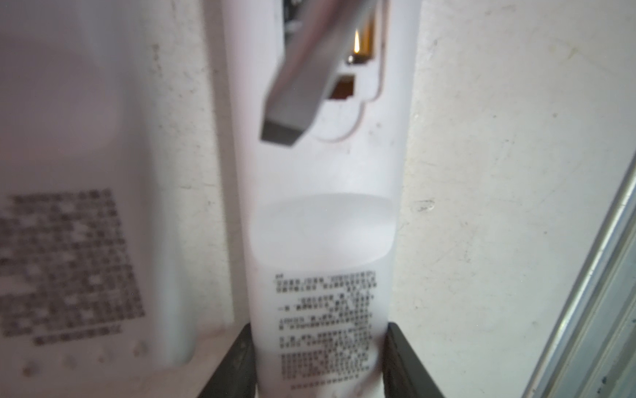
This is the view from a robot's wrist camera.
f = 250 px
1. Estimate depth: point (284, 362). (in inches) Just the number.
3.1
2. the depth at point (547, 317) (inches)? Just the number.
5.2
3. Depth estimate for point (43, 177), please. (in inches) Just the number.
2.1
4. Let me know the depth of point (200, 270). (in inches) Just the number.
3.3
